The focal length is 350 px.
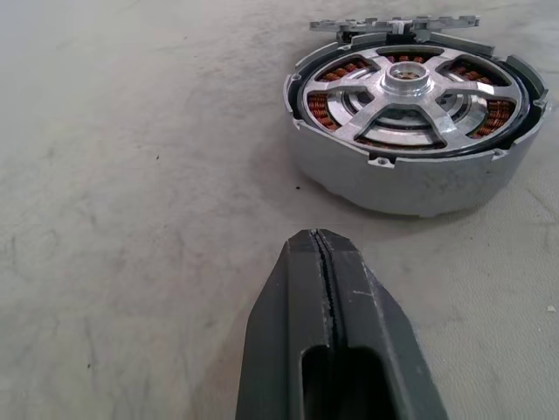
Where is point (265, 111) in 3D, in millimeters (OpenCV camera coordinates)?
(-6, -44, 156)

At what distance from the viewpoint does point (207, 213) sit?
0.380 ft

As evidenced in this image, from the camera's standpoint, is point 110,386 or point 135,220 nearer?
point 110,386

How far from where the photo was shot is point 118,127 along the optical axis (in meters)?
0.155

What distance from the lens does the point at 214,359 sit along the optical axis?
3.14 inches

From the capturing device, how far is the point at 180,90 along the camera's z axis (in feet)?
0.569

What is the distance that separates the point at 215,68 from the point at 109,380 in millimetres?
157

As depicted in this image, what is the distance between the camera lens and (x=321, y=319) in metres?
0.060

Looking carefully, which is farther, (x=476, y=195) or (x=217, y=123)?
(x=217, y=123)

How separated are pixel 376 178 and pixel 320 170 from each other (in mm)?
20

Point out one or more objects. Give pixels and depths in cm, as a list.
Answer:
- spoked rotor (409, 92): 11.9 cm

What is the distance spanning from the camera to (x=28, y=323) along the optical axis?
0.093 metres

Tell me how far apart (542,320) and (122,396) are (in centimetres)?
10.0

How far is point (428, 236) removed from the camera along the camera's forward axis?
4.01 inches

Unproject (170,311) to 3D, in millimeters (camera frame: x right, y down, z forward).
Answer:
(-29, 27, 92)

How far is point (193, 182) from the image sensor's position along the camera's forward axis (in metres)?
0.127

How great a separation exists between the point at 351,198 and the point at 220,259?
0.148 feet

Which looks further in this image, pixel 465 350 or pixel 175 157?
pixel 175 157
